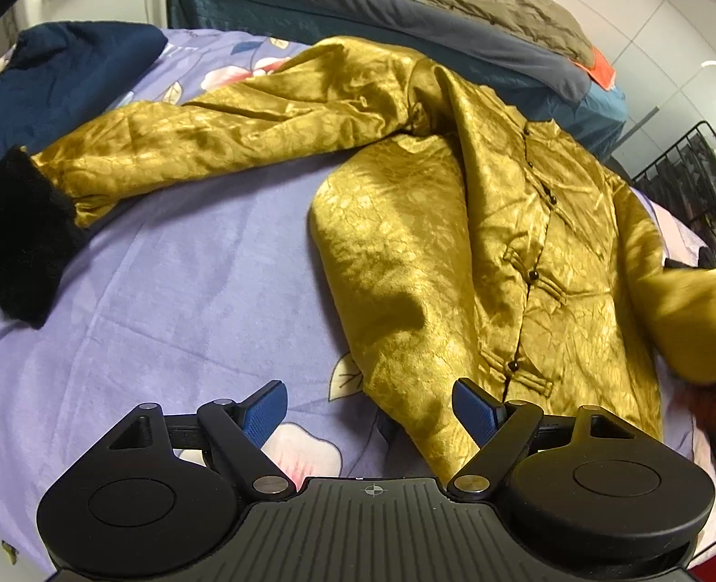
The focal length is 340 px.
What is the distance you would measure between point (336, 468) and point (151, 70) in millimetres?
487

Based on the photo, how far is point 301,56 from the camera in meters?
0.317

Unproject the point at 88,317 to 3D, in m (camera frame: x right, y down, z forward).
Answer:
(-0.205, 0.018, 0.199)

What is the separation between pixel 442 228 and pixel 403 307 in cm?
6.6

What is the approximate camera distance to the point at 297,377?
22.6 centimetres

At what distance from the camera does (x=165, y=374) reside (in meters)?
0.201

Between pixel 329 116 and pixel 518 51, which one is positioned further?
pixel 518 51

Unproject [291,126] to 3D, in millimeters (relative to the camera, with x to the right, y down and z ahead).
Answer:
(-56, -137, 258)

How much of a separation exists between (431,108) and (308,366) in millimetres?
259

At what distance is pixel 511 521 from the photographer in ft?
0.163

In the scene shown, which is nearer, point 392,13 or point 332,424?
point 332,424

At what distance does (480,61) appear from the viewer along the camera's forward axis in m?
0.618

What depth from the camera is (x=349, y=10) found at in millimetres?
650

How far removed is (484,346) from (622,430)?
181mm

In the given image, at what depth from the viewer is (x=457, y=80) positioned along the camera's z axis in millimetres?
276

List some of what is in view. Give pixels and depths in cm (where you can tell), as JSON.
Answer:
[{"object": "purple floral sheet", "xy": [183, 288], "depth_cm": 22.9}, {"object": "dark blue garment", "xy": [69, 79]}, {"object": "black wire rack", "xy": [688, 174]}, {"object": "golden satin jacket", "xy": [495, 229], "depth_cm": 26.0}, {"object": "black fur cuff", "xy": [28, 238]}]

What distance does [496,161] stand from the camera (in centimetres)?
26.7
